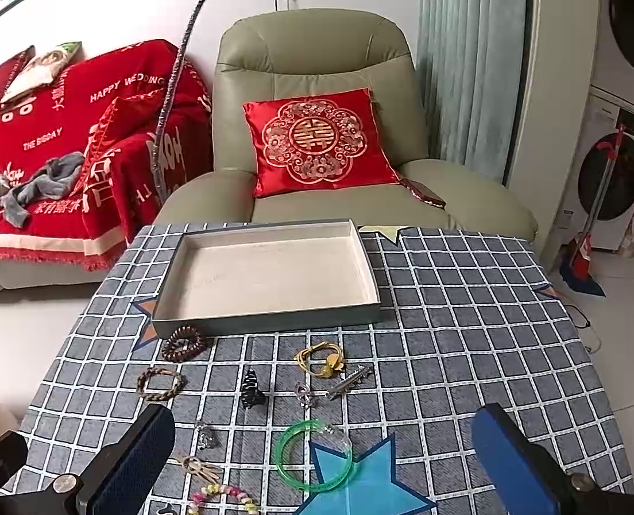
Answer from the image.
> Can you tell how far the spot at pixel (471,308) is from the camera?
It's roughly 46.3 cm from the lens.
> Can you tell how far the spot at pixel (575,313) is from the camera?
It's roughly 122.5 cm from the lens.
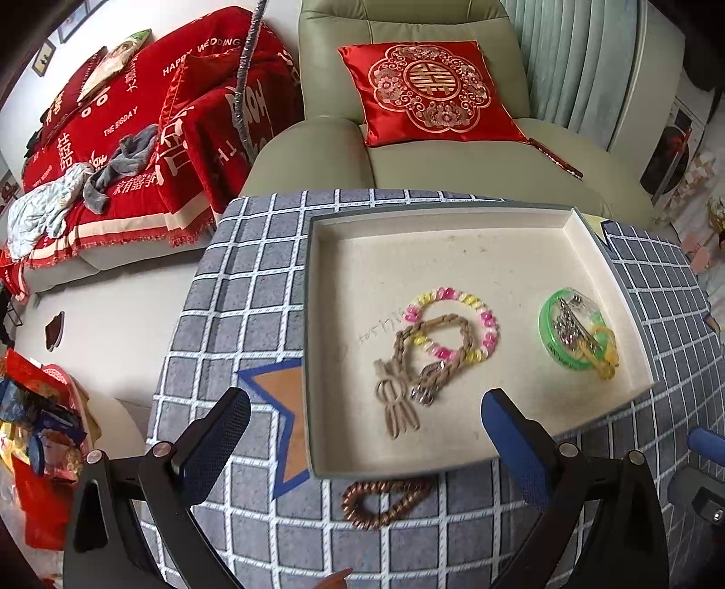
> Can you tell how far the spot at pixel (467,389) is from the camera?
It's roughly 18.5 cm from the lens.
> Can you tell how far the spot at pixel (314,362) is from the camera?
It's roughly 19.0 cm from the lens.
